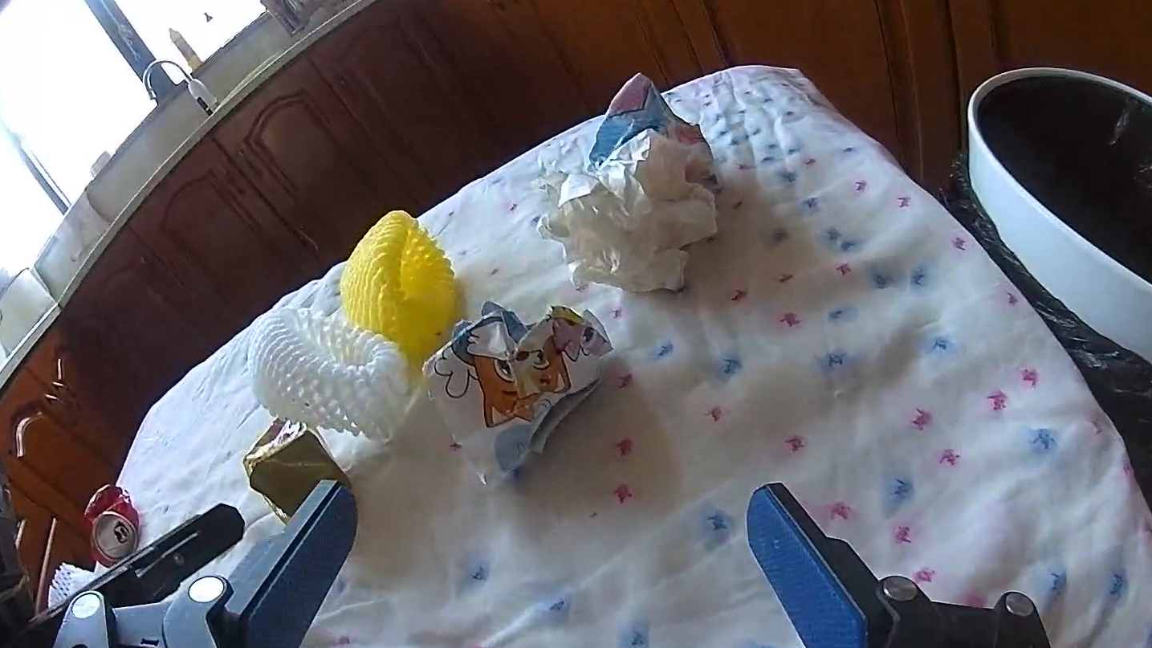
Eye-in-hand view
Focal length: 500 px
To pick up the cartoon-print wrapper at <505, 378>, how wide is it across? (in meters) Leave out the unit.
0.062
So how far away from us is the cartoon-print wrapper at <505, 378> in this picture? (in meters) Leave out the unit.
0.166
